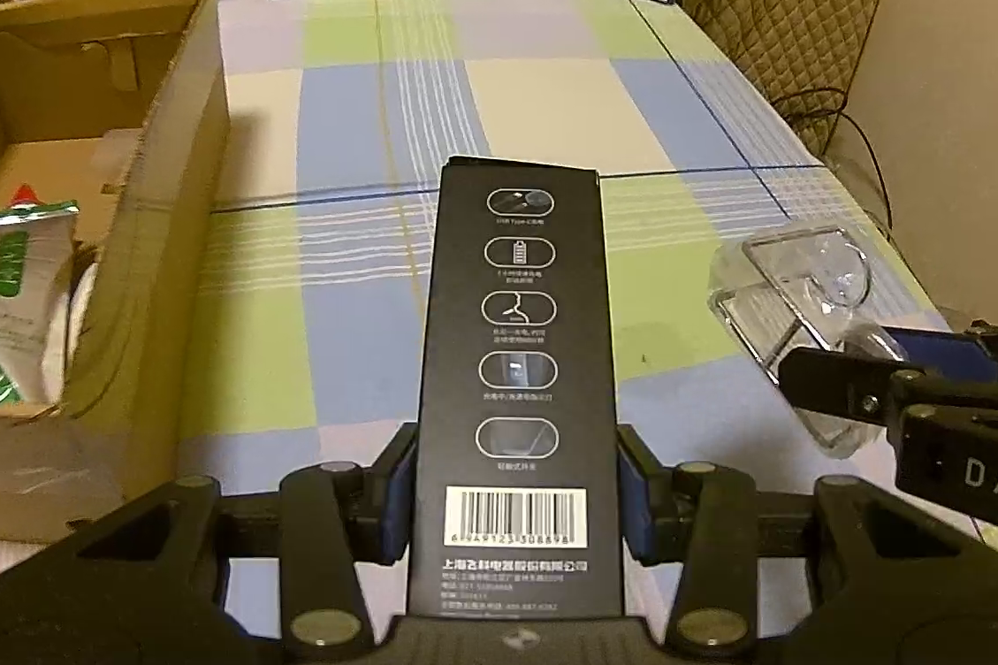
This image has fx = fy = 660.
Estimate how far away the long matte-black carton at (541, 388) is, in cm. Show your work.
Real span: about 3.9 cm
Opposite edges: (422, 388), (613, 388)
Span in the image = 613 - 422 = 191 px
Depth = focal length * real span / span in the image = 660 * 3.9 / 191 = 13.5 cm
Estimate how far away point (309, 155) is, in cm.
45.8
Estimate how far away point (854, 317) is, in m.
0.194
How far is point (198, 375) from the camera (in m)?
0.324
